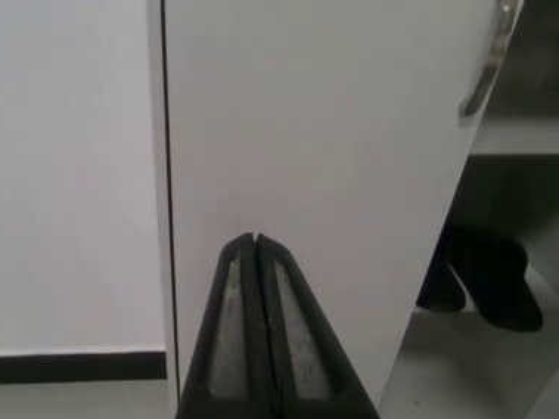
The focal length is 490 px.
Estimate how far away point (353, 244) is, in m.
0.387
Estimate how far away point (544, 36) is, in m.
0.545
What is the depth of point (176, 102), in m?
0.300
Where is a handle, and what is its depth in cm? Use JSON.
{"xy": [484, 83], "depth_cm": 31.7}
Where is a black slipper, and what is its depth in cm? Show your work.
Position in the image: (487, 255)
Endpoints: (465, 285), (525, 269)
Span in the image = sqrt((525 - 465)^2 + (285 - 269)^2) = 62 px
Actual span ≈ 7.3 cm
Distance = focal length * actual span / span in the image = 490 * 7.3 / 62 = 57.7 cm
